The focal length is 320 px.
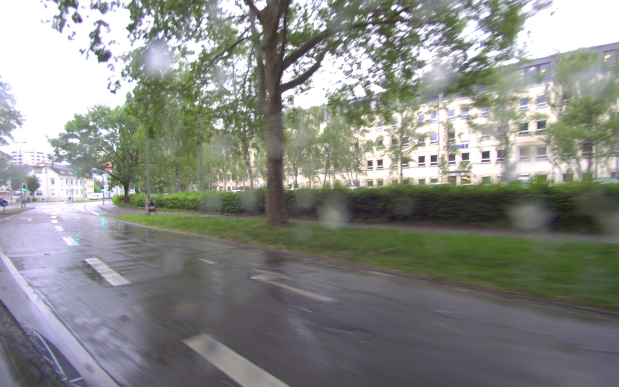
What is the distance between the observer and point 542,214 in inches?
429

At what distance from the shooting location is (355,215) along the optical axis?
15.4 meters

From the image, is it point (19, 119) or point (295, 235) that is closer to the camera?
point (295, 235)

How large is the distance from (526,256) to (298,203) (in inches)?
475

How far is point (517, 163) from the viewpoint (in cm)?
4777

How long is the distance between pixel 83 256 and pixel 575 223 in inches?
573

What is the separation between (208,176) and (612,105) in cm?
4637

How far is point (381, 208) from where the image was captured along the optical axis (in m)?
14.6

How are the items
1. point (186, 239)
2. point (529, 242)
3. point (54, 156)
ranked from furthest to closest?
point (54, 156) > point (186, 239) > point (529, 242)

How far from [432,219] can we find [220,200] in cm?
1481

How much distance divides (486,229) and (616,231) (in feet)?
11.2

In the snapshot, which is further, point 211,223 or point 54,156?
point 54,156

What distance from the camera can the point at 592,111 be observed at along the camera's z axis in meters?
22.1

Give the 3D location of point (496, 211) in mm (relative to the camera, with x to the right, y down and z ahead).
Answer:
(7171, 690, 11998)

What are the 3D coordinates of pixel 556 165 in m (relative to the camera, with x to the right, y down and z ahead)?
(28.68, -3.01, 36.59)

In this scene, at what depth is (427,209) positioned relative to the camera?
1312 cm

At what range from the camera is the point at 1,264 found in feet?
24.3

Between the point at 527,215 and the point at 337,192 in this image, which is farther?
the point at 337,192

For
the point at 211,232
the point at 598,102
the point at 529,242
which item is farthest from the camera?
the point at 598,102

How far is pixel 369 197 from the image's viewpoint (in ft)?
48.9

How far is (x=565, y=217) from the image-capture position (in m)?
10.4

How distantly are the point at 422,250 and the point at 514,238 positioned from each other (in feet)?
9.83

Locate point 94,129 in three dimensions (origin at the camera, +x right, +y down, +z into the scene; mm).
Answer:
(-25406, -7410, 38899)
